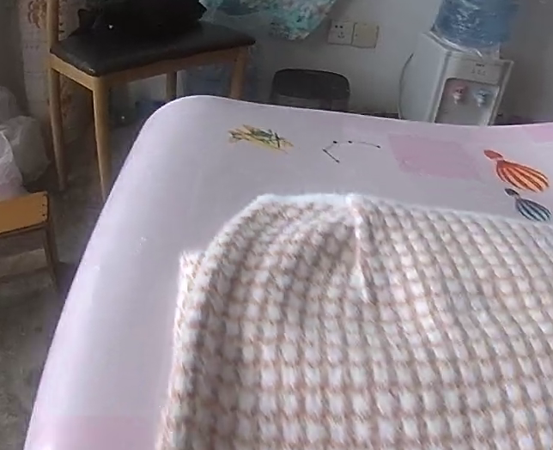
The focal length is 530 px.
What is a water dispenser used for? serving drinking water
What's the distance from my viewpoint to the surface at <161, 203>, in cm? Digits only. 45.0
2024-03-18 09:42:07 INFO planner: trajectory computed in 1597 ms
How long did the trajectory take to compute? 1597 ms
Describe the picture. A checked fabric lies on a pale pink printed surface, with a wooden-legged chair and a water dispenser in the background.
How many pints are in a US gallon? There are 8 US pints in a US gallon.
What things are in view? checked blanket, pink sheet, chair, water dispenser, wall sockets
